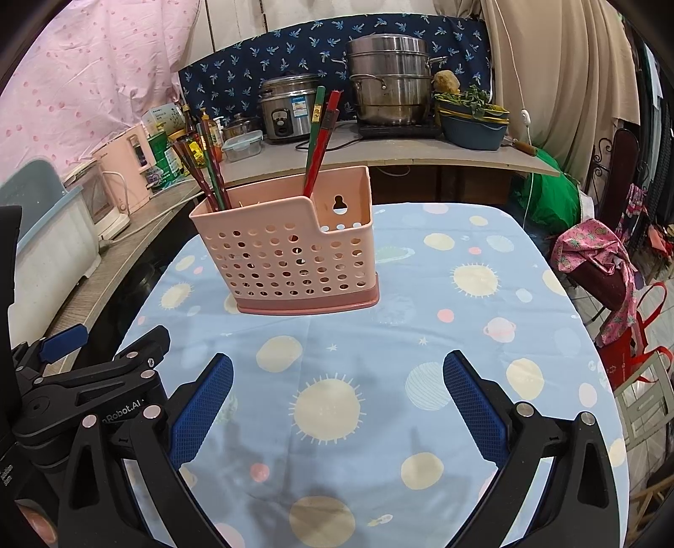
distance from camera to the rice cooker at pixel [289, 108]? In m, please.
0.740 m

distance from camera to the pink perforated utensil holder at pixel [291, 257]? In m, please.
0.257 m

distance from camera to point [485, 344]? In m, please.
0.238 m

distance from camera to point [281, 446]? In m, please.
0.199 m

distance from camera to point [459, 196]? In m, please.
0.763 m

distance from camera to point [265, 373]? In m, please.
0.256 m

